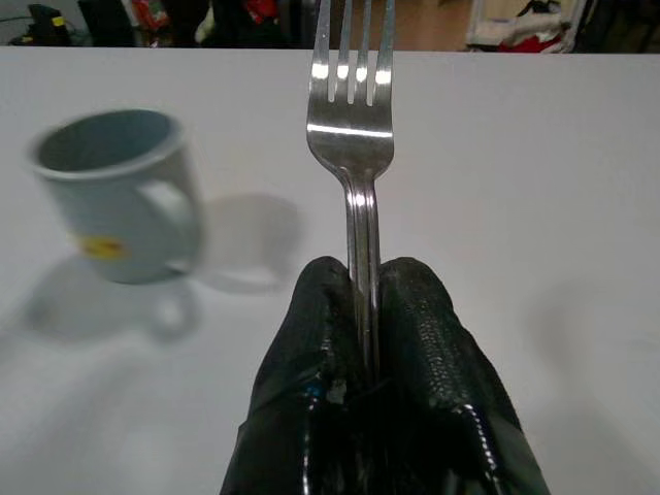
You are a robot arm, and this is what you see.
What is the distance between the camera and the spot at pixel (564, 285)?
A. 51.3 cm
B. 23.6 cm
B
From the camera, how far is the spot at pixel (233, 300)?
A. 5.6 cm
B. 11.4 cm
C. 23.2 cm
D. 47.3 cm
C
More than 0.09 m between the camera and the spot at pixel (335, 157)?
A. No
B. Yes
B
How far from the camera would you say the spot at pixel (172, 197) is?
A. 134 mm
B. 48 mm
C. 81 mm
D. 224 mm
D
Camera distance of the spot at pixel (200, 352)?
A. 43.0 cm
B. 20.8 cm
B
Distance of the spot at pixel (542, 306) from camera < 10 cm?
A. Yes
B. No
B
